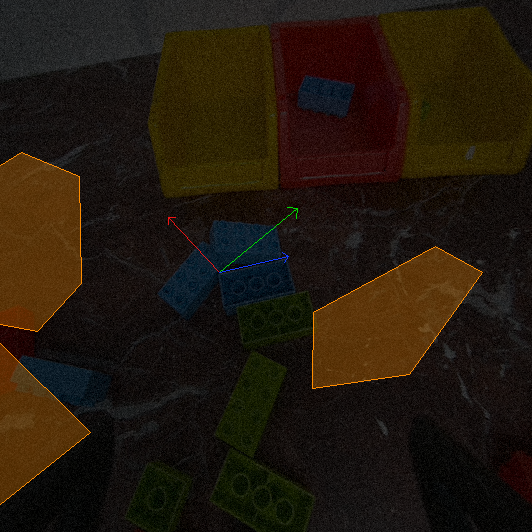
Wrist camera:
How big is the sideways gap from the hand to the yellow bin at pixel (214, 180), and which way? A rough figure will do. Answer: left 4 centimetres
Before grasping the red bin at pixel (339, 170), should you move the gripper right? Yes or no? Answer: yes
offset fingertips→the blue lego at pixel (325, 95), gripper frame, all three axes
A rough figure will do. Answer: right 9 centimetres / up 10 centimetres / forward 35 centimetres
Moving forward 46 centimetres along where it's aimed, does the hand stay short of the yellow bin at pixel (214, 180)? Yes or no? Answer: no
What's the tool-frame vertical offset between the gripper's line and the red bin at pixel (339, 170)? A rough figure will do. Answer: up 3 centimetres
